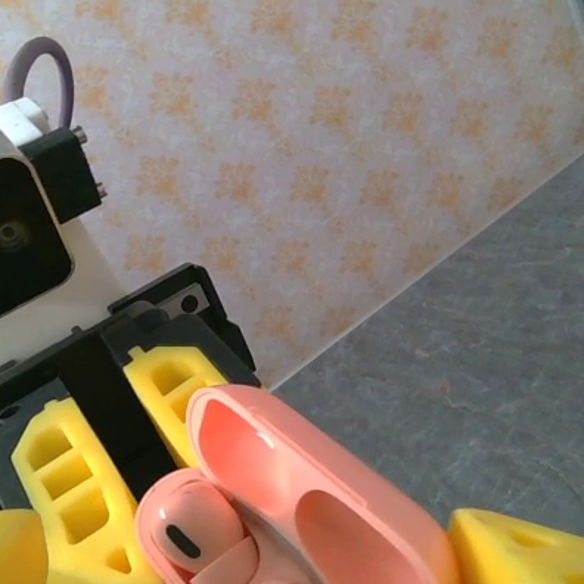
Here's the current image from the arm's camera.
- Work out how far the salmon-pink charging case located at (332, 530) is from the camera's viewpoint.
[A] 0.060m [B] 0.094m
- [B]
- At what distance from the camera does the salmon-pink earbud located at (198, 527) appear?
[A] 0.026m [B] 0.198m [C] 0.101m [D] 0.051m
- [C]
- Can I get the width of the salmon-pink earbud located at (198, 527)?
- 0.014m
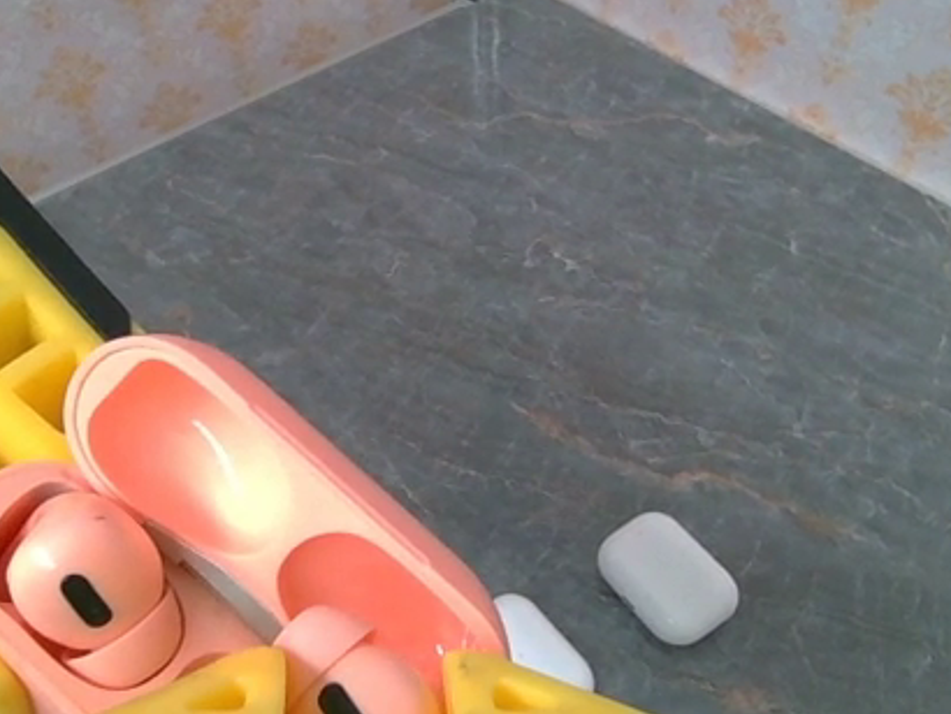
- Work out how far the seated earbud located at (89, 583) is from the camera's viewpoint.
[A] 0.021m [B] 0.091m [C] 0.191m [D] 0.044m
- [B]
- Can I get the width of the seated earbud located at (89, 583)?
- 0.015m
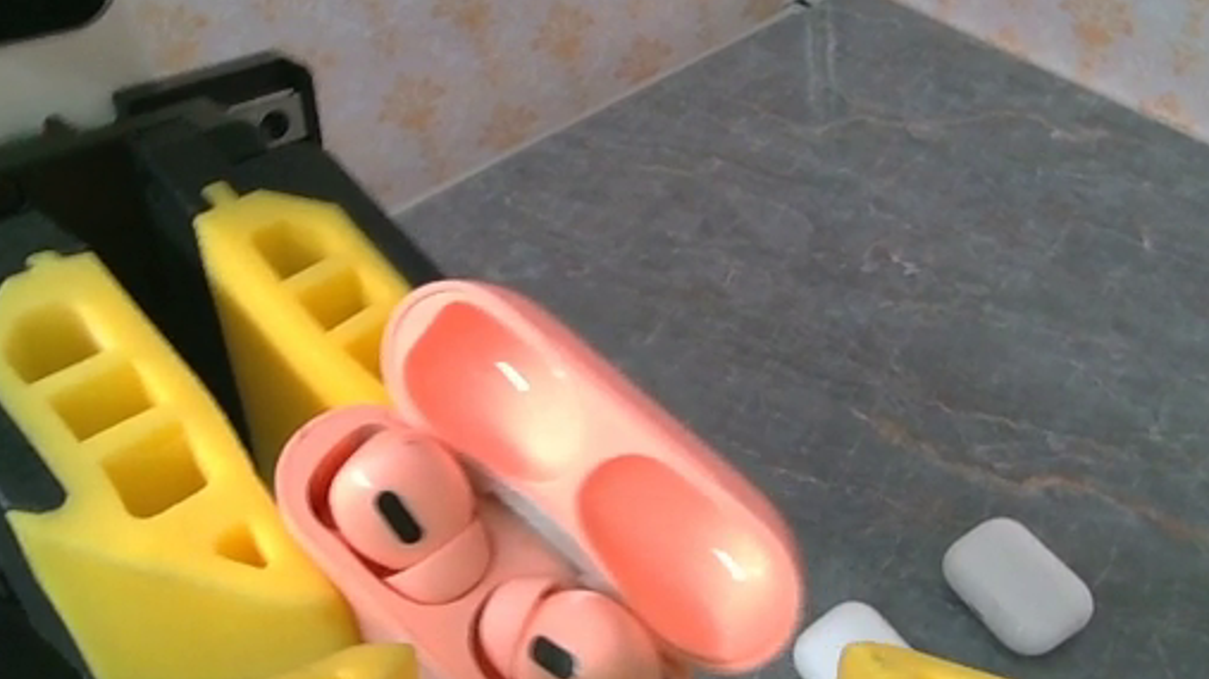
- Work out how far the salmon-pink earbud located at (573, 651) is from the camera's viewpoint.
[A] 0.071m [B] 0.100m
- [B]
